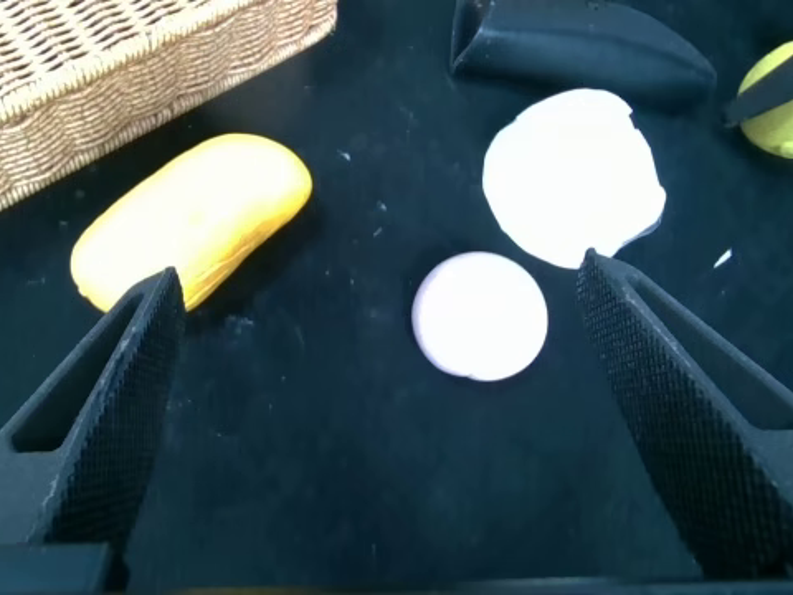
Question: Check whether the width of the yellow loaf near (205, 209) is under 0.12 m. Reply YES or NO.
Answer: YES

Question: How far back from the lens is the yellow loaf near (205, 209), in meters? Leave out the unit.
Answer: 0.237

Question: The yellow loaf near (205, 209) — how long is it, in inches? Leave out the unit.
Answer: 4.4

